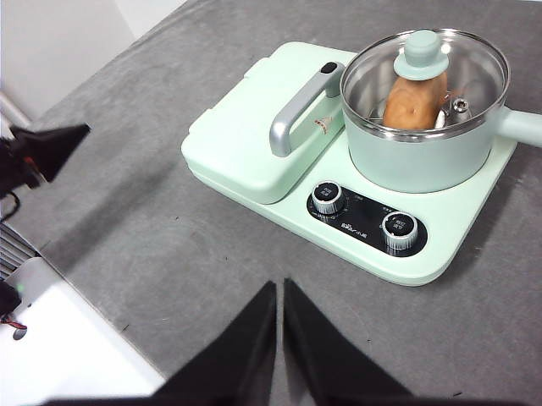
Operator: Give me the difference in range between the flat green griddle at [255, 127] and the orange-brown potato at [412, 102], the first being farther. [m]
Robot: 0.104 metres
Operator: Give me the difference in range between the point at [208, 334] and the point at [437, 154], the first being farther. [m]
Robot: 0.075 metres
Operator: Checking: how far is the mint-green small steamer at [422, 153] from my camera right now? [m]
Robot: 0.355 metres
